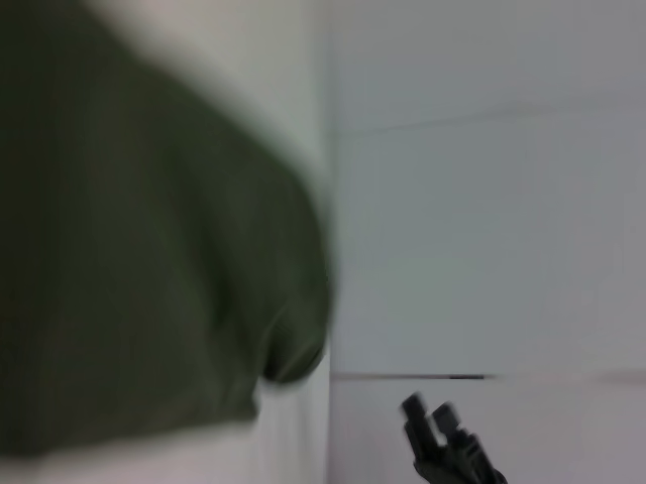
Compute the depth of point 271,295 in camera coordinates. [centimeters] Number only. 33.3
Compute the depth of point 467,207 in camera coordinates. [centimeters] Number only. 87.6
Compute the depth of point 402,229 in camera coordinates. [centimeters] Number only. 87.8
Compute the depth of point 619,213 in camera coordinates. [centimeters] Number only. 83.1
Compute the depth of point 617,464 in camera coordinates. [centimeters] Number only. 71.2
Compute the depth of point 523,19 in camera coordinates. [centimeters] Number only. 96.9
